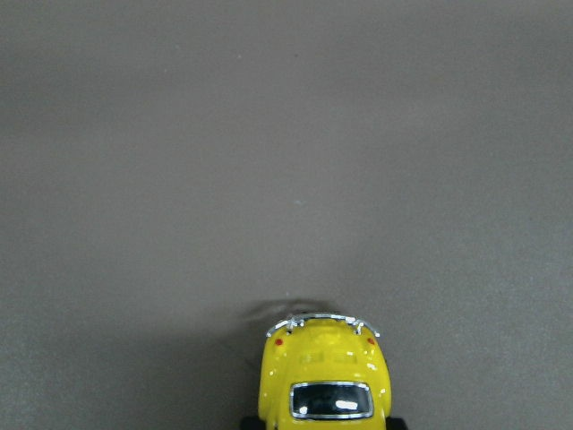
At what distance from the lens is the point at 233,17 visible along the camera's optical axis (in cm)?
21.4

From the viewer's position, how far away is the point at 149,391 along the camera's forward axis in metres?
0.187

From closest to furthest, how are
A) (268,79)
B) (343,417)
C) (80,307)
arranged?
(343,417), (80,307), (268,79)

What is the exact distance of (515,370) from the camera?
0.638 feet

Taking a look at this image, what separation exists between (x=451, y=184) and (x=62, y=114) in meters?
0.197

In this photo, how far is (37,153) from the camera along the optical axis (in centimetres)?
20.0

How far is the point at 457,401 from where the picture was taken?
192 mm

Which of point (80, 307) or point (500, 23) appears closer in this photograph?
point (80, 307)

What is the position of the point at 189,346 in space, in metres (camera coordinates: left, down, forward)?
(0.045, 0.061, 0.190)

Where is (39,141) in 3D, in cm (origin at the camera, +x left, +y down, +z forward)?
(12.0, -3.5, 20.1)

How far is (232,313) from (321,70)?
13.0cm

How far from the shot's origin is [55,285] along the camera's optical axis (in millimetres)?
189

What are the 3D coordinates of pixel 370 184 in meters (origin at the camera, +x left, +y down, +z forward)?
(-0.042, -0.014, 0.207)

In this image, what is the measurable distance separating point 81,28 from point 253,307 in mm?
165

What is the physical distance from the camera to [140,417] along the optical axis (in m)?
0.185

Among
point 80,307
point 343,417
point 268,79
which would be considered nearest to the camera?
point 343,417

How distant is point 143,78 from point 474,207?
0.586 ft

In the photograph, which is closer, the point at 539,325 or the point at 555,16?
the point at 539,325

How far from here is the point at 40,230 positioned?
0.632 feet

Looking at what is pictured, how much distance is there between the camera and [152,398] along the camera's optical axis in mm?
186

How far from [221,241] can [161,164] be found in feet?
0.159

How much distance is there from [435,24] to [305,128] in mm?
91
